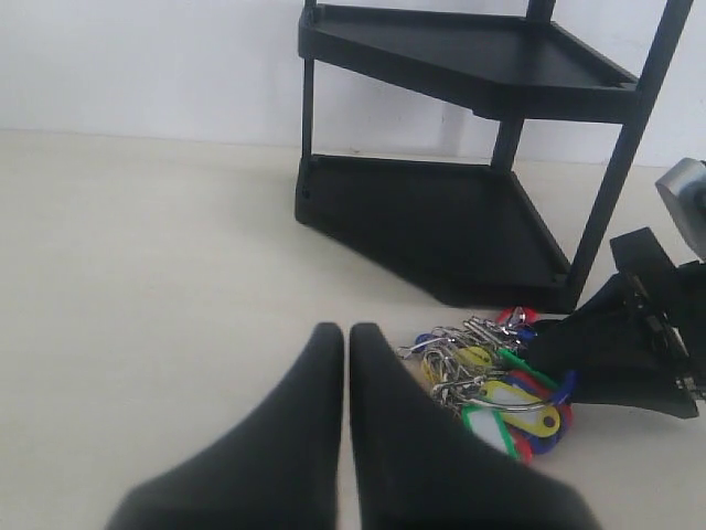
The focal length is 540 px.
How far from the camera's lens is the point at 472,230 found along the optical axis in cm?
51.4

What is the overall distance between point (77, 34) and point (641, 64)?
64.5 centimetres

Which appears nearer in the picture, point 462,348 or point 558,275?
point 462,348

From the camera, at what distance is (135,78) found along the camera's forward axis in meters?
0.64

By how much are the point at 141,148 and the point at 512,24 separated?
43.3cm

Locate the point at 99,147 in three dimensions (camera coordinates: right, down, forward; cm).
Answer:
(-29.7, -11.0, 64.6)

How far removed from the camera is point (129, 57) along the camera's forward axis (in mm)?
627

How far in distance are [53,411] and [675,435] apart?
0.39 m

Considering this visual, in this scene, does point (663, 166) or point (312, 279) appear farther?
point (663, 166)

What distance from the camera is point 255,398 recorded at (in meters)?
0.35

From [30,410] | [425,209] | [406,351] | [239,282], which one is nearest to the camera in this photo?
[30,410]

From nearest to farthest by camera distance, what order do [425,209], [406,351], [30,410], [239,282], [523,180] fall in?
1. [30,410]
2. [406,351]
3. [239,282]
4. [425,209]
5. [523,180]

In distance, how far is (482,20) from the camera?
1.678 ft

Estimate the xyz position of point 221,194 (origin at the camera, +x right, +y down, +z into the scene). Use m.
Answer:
(-0.136, -0.048, 0.571)

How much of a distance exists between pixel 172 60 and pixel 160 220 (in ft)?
0.71

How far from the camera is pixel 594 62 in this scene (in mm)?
411

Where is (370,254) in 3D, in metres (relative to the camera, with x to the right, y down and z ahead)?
(0.017, 0.012, 0.483)

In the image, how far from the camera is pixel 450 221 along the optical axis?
1.723 feet

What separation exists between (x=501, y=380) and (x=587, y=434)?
63 millimetres

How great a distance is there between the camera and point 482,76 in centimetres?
35.7

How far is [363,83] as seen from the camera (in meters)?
0.65

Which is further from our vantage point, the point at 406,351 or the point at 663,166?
the point at 663,166

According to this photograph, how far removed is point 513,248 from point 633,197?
0.770 ft
